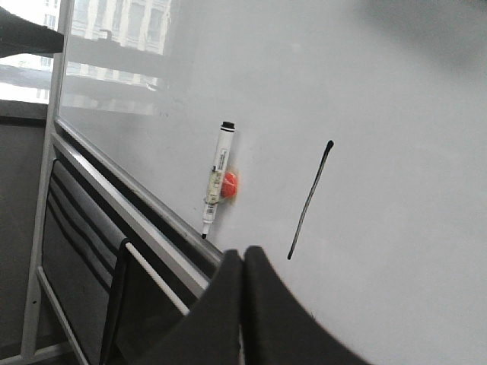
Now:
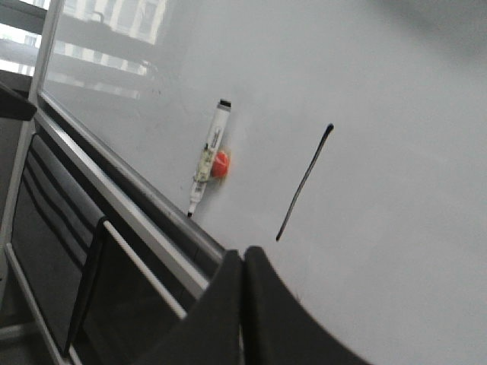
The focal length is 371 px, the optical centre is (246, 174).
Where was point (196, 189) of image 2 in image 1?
[208, 211]
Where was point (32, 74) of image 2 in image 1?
[48, 100]
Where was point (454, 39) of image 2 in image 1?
[445, 51]
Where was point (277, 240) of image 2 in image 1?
[289, 259]
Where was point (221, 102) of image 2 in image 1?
[224, 124]
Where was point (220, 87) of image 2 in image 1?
[224, 108]
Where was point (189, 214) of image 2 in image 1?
[204, 235]
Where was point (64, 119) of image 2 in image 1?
[81, 145]
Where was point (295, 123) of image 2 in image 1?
[297, 141]
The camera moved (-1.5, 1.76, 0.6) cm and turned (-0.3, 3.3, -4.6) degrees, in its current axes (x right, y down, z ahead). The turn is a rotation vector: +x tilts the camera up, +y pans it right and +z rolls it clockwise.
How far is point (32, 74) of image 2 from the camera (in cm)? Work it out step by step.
Match in image 1: (48, 100)
Lens distortion: small
Without the rotation = (48, 100) rotated by (0.3, -3.3, 4.6) degrees = (26, 78)
Shift in x = 26 - 32 = -6 px, too small to triangulate
Depth by eye ≈ 86.0 cm
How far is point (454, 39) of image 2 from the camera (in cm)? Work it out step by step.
Match in image 1: (445, 51)
Lens distortion: small
Without the rotation = (445, 51) rotated by (0.3, -3.3, 4.6) degrees = (428, 68)
Shift in y = 68 - 39 = 29 px
Pixels from centre = 68 - 174 = -106 px
Depth = (focal length · move down - pixels from centre · move ahead) / shift = (371 · 1.76 - (-106) · 0.6) / 29 = (652.96 - (-63.6)) / 29 = 716.56 / 29 = 24.7 cm
